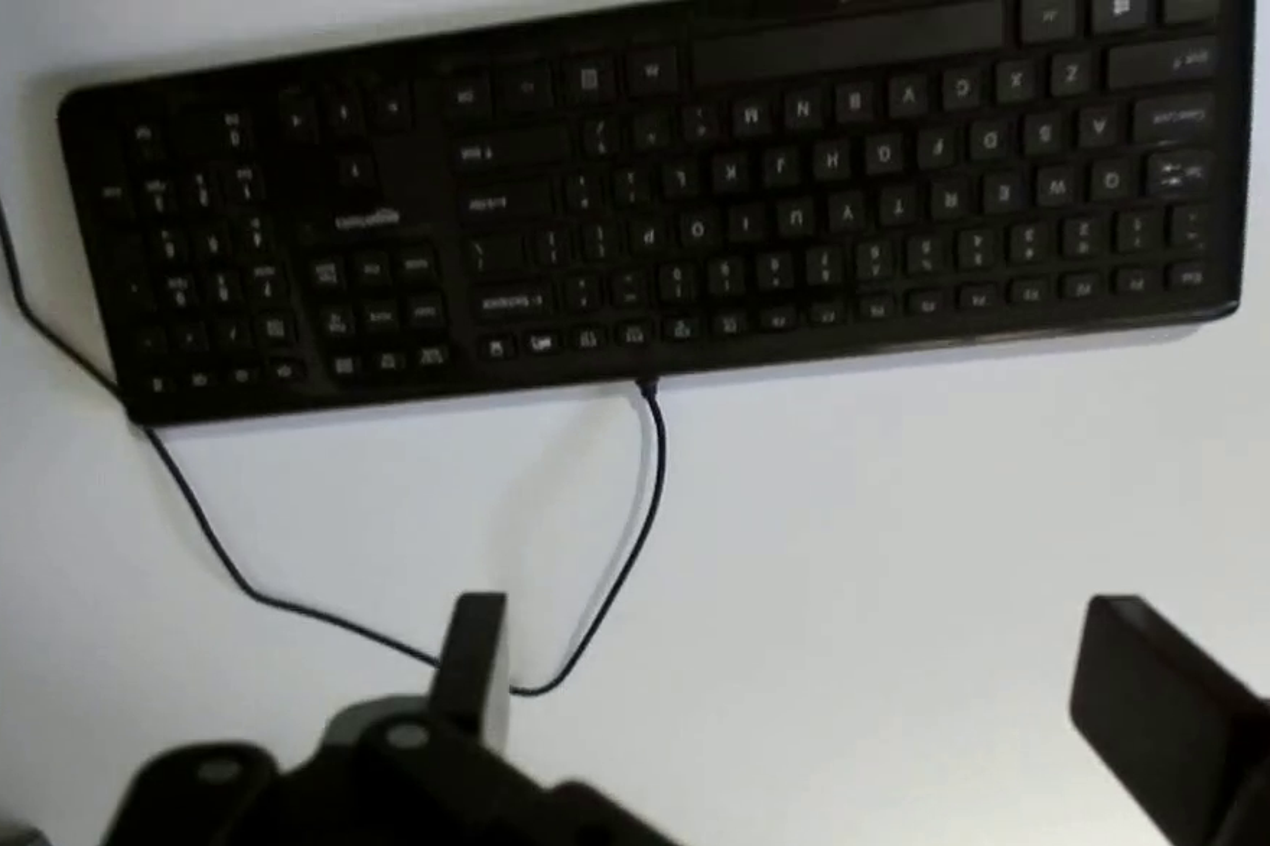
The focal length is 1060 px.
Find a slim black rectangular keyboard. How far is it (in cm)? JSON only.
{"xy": [653, 189], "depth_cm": 40.9}
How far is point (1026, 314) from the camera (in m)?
0.410
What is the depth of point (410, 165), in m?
0.415
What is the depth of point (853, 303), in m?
0.417
